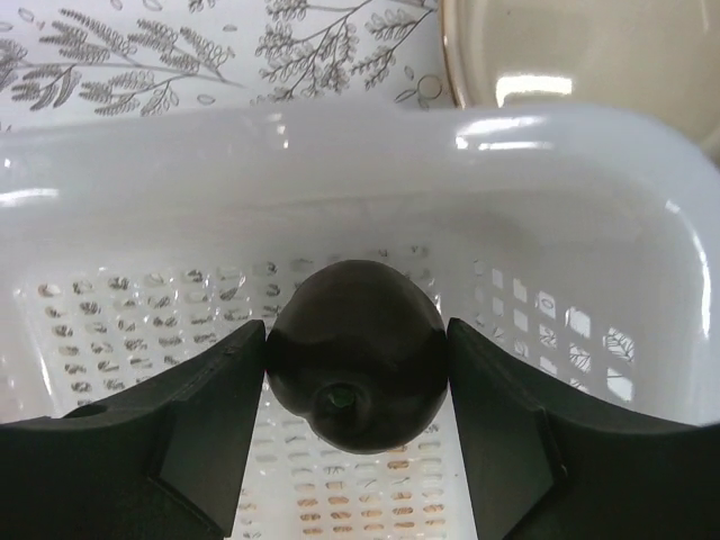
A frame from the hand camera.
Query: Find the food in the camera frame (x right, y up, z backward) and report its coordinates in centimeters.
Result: (-0.1, -1.9, -12.5)
